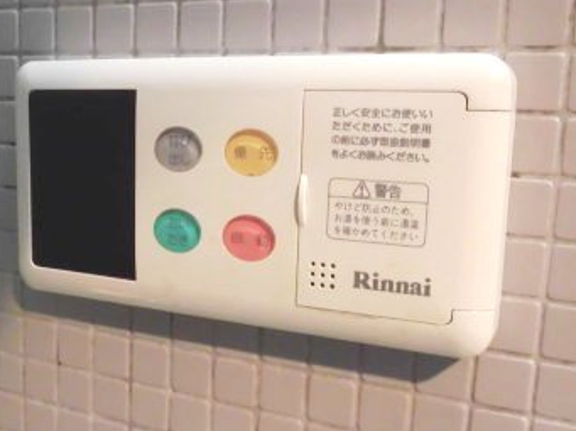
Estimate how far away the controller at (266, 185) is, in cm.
28.6
